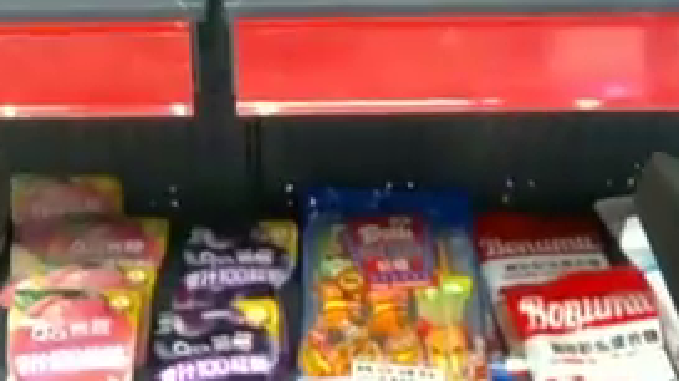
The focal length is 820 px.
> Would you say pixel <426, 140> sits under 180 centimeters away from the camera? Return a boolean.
True
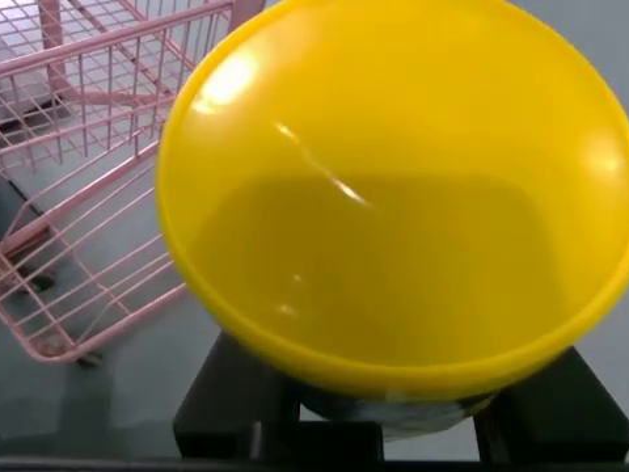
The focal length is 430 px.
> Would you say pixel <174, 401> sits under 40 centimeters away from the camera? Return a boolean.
False
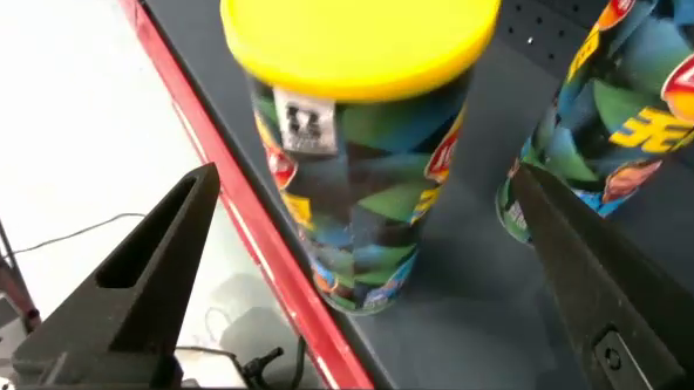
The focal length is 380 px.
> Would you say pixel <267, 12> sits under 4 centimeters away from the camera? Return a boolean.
False
